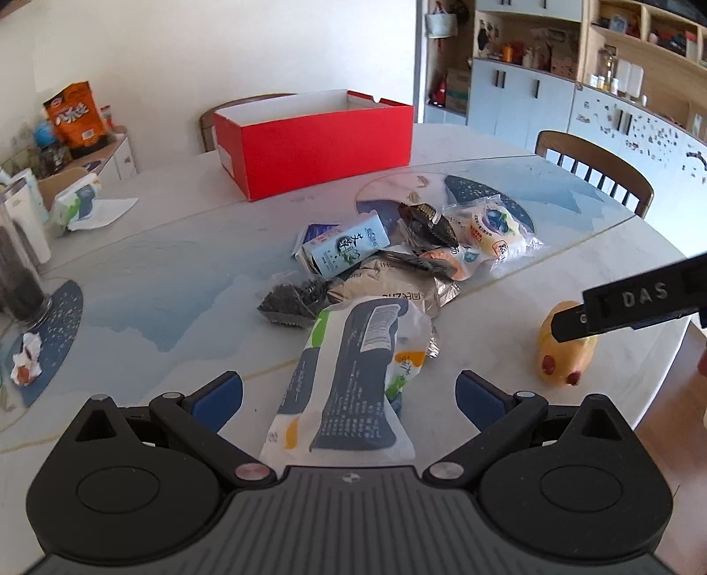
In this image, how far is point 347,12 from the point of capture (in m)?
1.002

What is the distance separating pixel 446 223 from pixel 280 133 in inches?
9.55

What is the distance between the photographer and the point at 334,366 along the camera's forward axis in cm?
17.3

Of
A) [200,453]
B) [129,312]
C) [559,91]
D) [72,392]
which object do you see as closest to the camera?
[200,453]

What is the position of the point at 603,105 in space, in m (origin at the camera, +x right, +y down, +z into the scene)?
(1.611, -1.197, 1.362)

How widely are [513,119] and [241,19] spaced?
210.7 centimetres

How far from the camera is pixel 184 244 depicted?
357 millimetres

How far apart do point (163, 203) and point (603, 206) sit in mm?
767

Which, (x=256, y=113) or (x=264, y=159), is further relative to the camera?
(x=256, y=113)

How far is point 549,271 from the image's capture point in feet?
1.031

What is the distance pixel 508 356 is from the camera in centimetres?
23.4

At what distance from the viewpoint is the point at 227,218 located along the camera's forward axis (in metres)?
0.398

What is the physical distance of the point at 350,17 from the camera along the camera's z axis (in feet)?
3.346

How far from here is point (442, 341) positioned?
24.8 cm

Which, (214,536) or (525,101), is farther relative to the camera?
(525,101)

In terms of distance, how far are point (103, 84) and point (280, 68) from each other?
0.708 metres

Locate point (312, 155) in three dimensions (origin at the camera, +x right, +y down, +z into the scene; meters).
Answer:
(-0.051, -0.192, 0.429)

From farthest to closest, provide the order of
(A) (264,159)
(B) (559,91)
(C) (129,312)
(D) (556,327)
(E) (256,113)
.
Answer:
(B) (559,91) > (E) (256,113) > (A) (264,159) > (C) (129,312) > (D) (556,327)

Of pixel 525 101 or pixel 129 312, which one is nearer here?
pixel 129 312

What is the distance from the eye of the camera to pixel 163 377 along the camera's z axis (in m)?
0.220

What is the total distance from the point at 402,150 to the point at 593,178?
0.852 metres

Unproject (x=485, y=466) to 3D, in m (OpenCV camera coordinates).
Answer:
(0.029, 0.037, 0.060)

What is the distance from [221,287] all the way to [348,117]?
0.956 ft
